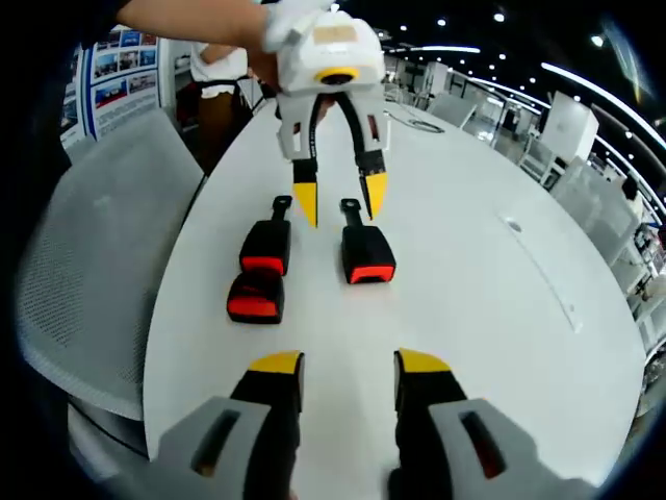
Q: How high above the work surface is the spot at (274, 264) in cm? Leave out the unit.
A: 2.2
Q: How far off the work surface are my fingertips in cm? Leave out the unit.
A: 5.4
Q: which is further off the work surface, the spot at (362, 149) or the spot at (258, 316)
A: spot at (362, 149)
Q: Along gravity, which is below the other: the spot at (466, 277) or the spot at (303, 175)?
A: spot at (466, 277)
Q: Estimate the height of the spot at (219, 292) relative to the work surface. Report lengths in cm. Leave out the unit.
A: 0.0
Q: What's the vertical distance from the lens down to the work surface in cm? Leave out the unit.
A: 18.8
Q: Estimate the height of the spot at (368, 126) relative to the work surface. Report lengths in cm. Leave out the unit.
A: 14.2
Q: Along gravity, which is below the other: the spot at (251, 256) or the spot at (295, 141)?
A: spot at (251, 256)
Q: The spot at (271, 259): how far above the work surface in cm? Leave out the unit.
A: 2.7
